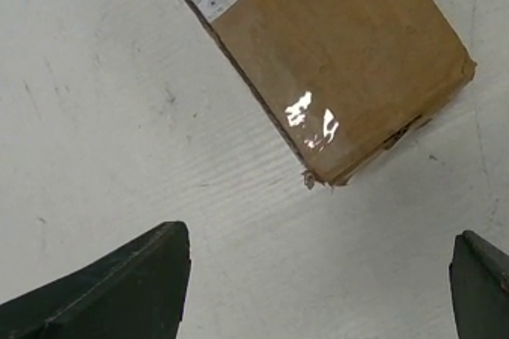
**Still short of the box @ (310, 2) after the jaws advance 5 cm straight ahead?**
Yep.

